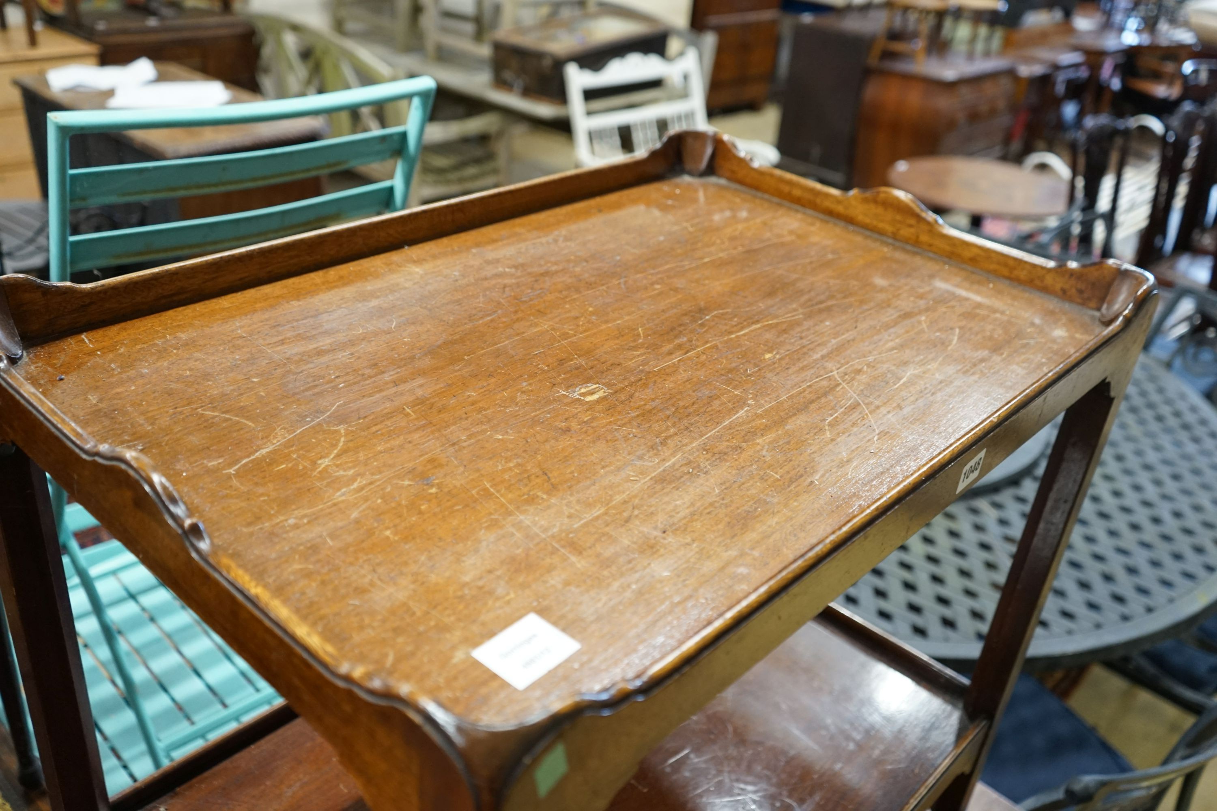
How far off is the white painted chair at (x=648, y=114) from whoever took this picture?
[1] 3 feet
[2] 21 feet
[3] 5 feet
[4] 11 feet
4

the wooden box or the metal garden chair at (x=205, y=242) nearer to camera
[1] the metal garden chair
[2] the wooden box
1

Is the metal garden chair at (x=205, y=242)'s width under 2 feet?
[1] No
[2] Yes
2

